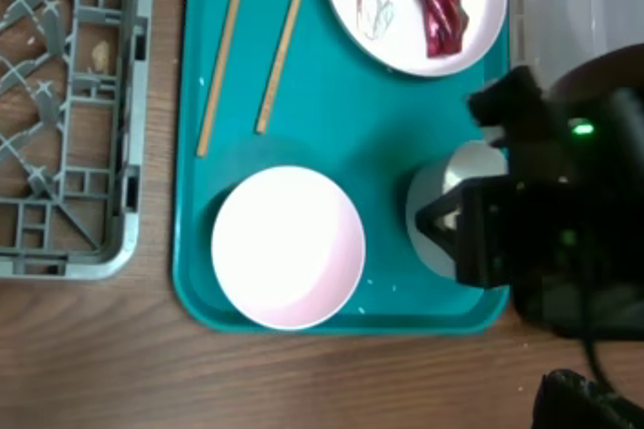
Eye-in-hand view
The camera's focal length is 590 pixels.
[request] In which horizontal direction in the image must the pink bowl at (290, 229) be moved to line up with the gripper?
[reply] Left
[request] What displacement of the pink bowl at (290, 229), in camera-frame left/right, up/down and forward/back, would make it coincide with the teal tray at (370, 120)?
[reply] 7.4 centimeters to the right; 9.1 centimeters up; 5.6 centimeters forward
